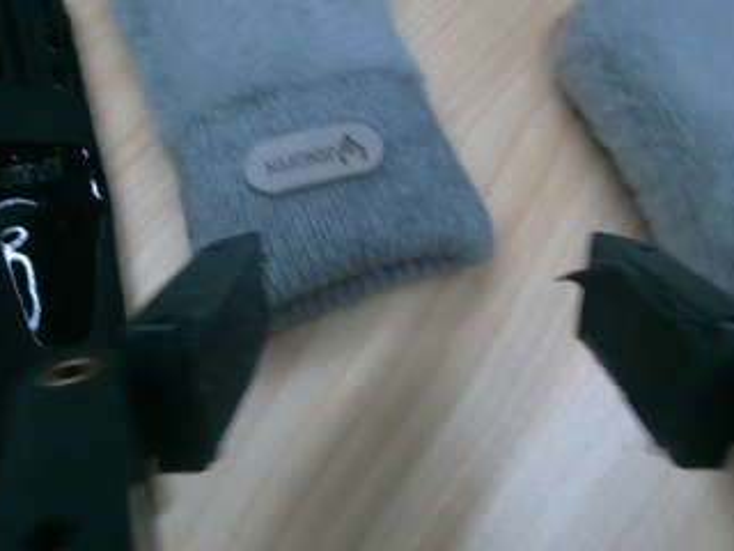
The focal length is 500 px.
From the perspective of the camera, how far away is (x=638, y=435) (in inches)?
5.53

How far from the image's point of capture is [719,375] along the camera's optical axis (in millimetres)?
67

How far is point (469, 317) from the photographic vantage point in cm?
15.3

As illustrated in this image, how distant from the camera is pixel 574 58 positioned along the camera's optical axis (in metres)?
0.173

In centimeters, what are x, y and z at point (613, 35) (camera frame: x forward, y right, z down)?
(16.3, 8.3, -8.1)

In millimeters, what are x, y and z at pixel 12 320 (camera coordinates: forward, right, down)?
(141, -97, 12)

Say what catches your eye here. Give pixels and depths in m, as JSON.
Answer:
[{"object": "labelled cuff", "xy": [319, 196], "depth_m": 0.140}]

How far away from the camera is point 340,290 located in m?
0.146

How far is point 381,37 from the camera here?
0.549 ft

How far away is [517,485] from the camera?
135 mm

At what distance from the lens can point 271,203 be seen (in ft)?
0.461

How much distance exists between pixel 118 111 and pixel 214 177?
0.205 ft

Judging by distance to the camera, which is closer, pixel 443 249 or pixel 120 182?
pixel 443 249

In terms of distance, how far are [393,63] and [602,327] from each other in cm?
11.2

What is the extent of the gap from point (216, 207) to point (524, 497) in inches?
4.63

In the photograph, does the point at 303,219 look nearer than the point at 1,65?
Yes

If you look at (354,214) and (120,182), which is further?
(120,182)

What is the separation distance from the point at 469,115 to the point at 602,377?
102mm
